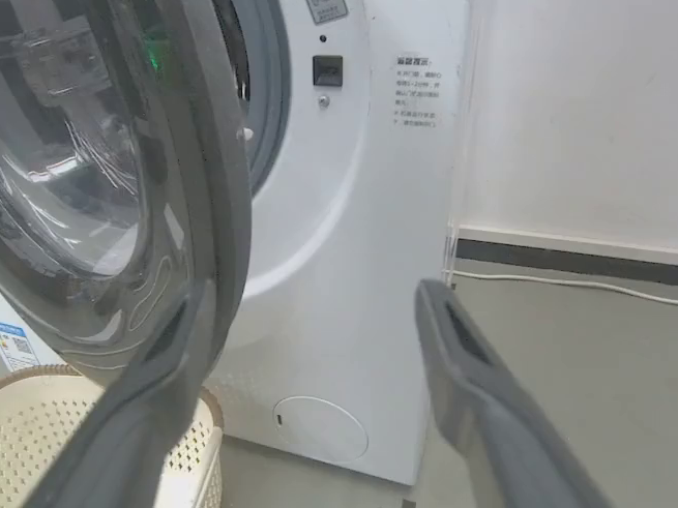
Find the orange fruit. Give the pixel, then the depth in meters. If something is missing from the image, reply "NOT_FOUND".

NOT_FOUND

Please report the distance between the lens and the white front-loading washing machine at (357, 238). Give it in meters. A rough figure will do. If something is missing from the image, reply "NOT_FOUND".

approx. 0.44 metres

